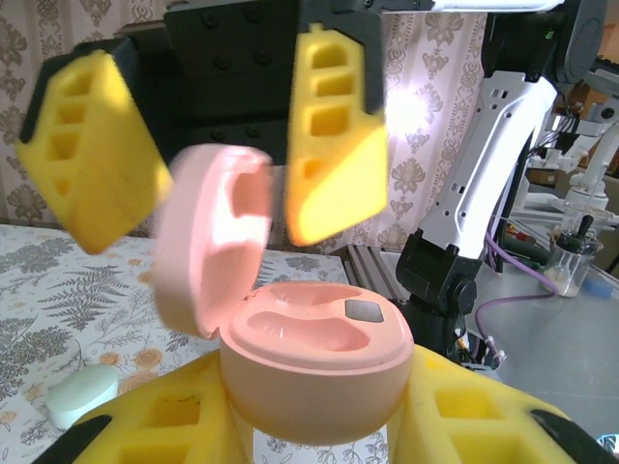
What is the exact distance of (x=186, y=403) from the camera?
0.068m

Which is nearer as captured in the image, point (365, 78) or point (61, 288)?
point (365, 78)

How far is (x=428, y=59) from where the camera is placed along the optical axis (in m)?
0.658

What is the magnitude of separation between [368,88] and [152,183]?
8.9 cm

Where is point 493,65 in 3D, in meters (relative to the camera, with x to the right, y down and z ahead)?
(0.188, -0.174, 0.389)

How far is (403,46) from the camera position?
0.647 meters

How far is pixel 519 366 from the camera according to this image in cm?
49.2

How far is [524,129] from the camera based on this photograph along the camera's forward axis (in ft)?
1.253

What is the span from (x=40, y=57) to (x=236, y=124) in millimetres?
648

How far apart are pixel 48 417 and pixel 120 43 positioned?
0.342 meters

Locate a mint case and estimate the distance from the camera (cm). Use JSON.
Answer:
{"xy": [82, 391], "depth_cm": 32.5}

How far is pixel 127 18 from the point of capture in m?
0.594

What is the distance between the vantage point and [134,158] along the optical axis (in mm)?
131

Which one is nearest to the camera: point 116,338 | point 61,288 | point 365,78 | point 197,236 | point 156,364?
point 197,236

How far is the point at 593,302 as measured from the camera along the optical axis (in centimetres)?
69.6

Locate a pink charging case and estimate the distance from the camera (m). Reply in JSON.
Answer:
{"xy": [314, 362], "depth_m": 0.061}

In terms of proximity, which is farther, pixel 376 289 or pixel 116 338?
pixel 376 289

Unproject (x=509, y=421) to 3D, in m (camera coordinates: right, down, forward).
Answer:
(0.031, 0.030, 0.058)

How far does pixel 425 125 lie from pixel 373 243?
0.823ft
